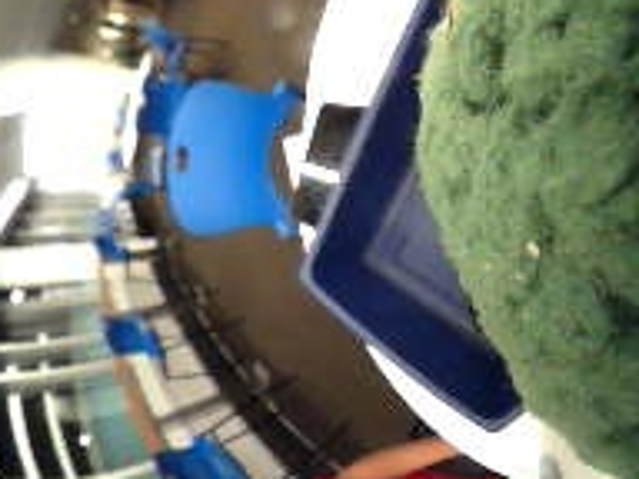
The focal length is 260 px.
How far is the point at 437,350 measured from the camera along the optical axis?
251 millimetres

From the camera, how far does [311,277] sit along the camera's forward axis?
29.0cm

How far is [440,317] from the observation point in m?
0.294

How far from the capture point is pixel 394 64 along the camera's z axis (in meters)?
0.195

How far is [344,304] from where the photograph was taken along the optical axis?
275mm

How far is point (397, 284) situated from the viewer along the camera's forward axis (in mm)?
328

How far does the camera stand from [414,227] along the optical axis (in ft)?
1.015

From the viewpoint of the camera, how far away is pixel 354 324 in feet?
0.852

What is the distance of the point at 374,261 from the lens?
1.132ft
